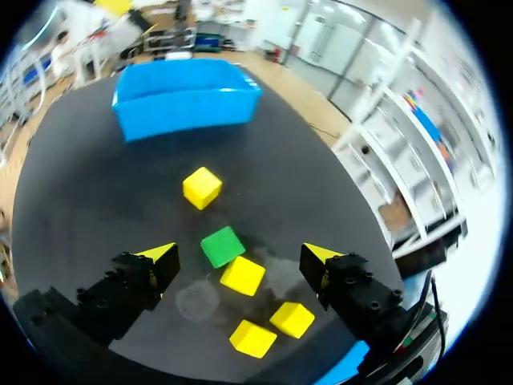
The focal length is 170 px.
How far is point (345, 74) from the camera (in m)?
2.150
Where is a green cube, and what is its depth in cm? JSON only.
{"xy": [223, 245], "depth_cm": 14.5}
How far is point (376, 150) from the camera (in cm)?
99.5
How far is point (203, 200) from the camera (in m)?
0.173
